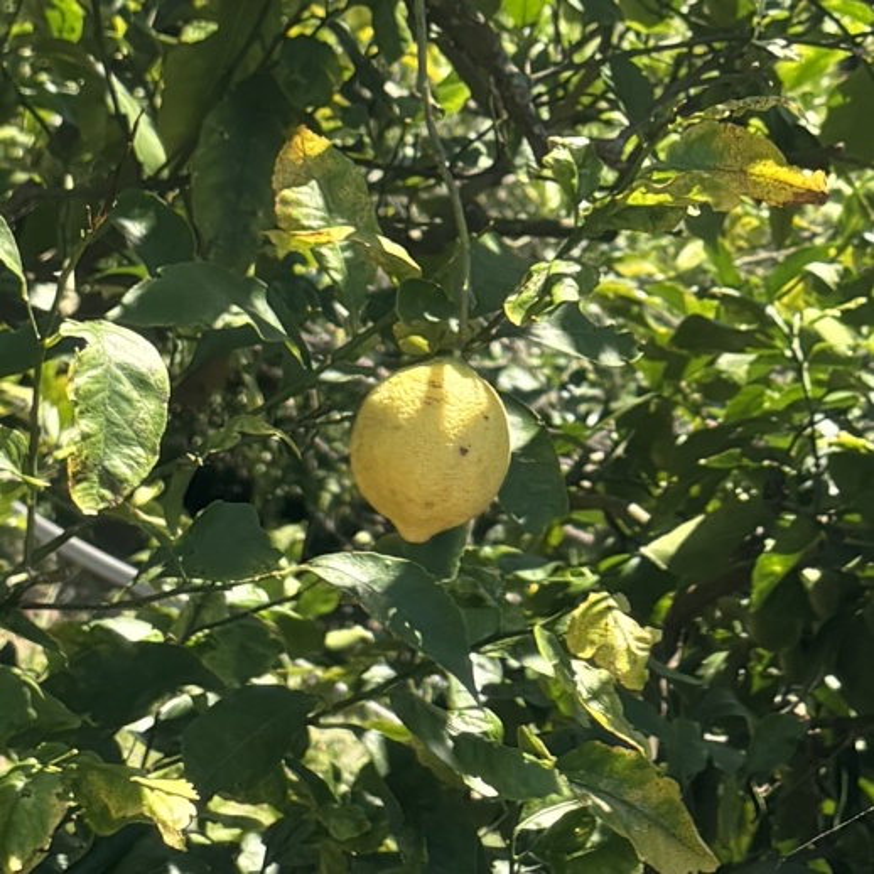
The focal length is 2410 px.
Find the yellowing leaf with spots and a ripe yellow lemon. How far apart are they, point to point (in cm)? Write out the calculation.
Yellowing leaf with spots: at (728, 172), depth ≈ 107.4 cm
Ripe yellow lemon: at (431, 447), depth ≈ 107.2 cm
Gap across the image ≈ 18.0 cm
Depth gap = 107.4 − 107.2 = 0.2 cm
Distance = √(gap across the image² + depth gap²) = √(18.0² + 0.2²) = 18.0 cm
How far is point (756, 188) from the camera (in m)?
1.077
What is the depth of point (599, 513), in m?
1.745
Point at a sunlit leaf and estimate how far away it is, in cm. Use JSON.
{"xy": [113, 412], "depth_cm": 96.1}
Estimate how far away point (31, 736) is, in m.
1.131
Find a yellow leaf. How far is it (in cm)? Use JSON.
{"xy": [611, 640], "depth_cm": 109.4}
